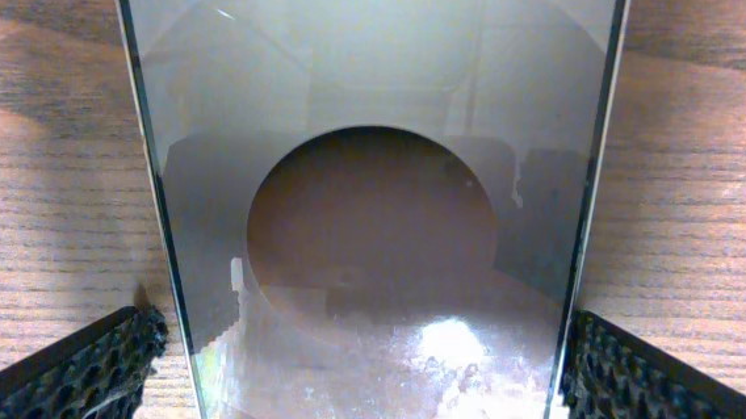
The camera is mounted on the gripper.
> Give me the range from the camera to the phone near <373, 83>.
6.8 cm
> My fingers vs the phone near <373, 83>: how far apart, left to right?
Right 0.3 cm
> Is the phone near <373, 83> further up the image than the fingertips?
Yes
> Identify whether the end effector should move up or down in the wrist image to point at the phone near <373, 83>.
Up
